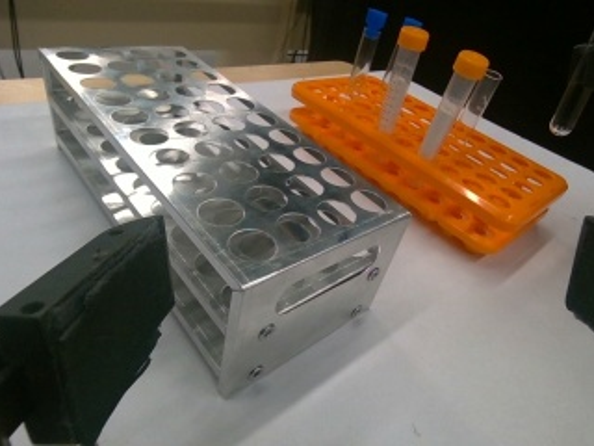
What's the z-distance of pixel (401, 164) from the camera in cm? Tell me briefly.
Depth: 31.4 cm.
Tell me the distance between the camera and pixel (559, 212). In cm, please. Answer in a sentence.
The depth is 38.6 cm.
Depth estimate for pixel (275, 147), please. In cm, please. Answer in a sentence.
It's 22.6 cm away.
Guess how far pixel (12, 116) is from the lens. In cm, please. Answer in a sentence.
The depth is 34.3 cm.
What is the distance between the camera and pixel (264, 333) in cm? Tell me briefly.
Approximately 17.1 cm.
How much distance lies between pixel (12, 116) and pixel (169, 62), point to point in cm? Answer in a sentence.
The distance is about 15.1 cm.
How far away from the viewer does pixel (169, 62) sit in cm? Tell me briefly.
Maybe 29.7 cm.
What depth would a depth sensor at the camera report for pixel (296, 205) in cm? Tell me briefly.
18.6 cm from the camera.
